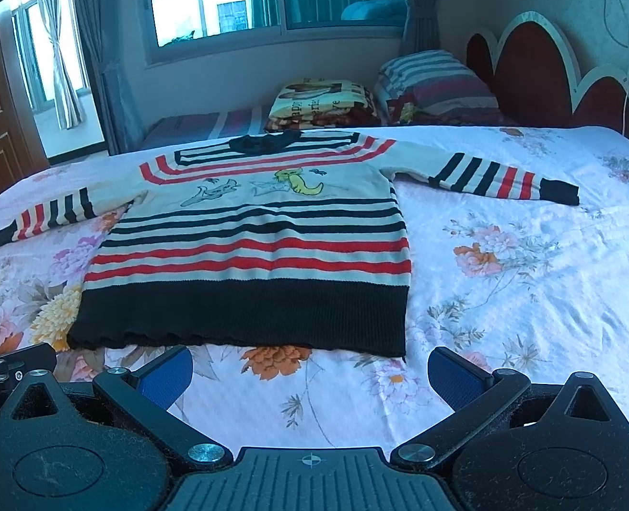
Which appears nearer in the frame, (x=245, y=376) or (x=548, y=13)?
(x=245, y=376)

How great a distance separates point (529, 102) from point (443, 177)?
4.279 ft

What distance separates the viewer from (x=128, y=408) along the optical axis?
0.067 meters

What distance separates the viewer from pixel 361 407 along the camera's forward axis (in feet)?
0.890

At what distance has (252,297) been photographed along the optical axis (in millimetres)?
379

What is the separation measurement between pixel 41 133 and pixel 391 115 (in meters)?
3.786

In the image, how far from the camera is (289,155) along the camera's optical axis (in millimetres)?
674

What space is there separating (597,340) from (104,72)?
2.360 metres

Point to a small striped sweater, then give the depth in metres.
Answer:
(259, 243), 0.453 metres

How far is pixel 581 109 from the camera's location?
41.43 inches

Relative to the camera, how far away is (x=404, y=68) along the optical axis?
165.9cm

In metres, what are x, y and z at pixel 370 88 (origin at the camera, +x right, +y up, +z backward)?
(0.344, 1.028, -2.017)

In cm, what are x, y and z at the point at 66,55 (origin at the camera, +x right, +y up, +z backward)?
(-267.5, 218.8, -272.6)

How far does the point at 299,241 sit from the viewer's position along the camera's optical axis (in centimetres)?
44.8

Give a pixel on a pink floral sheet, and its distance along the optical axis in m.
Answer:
[528,277], 0.374 m

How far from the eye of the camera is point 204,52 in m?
1.838

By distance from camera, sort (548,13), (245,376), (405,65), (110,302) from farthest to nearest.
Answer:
(405,65)
(548,13)
(110,302)
(245,376)

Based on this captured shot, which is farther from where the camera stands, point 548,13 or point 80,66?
point 80,66

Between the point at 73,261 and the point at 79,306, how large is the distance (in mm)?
125
